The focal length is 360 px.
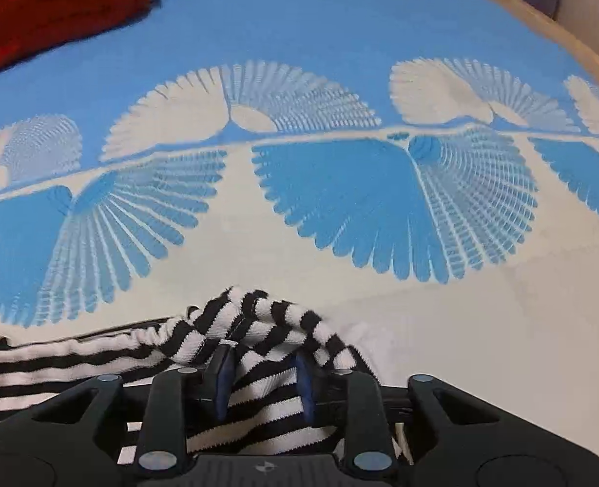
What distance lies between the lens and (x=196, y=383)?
0.293 feet

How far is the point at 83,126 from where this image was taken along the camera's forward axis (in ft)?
1.17

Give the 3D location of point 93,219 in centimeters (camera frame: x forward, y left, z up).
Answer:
(27.3, 17.2, 2.3)

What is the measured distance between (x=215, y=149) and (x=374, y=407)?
0.28m

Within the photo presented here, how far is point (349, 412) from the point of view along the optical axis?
7.4cm

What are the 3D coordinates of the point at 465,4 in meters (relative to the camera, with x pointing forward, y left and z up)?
(0.603, -0.368, 0.519)

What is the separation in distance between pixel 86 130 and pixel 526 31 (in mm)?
784

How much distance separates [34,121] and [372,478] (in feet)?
1.76

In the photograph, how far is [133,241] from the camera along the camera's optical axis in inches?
10.15

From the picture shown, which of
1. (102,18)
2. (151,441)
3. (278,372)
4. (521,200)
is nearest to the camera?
(151,441)

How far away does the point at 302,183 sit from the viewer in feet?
0.94

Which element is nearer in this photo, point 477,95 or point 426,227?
point 426,227

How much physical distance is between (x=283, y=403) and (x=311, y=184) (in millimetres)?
181

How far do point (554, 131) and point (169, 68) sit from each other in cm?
49.0

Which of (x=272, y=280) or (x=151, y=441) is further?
(x=272, y=280)

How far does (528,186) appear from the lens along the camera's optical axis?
0.29 m

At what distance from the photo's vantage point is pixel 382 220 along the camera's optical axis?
0.859ft

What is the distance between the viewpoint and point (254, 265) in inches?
9.46

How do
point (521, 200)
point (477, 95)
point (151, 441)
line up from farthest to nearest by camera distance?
point (477, 95)
point (521, 200)
point (151, 441)

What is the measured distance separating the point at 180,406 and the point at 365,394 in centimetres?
4.4

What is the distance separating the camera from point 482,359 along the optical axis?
0.20 m

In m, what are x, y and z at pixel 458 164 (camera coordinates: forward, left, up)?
(0.301, -0.144, 0.072)

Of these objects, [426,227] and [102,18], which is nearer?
[426,227]
